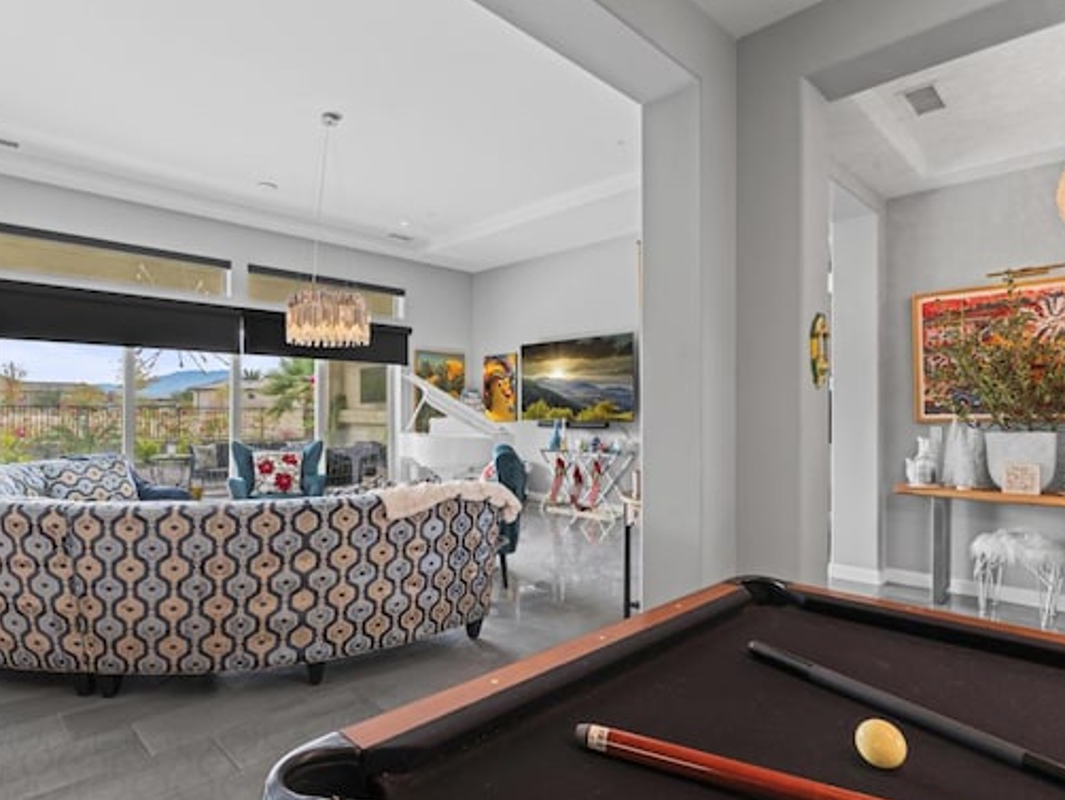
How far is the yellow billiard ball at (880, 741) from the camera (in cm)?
83.5
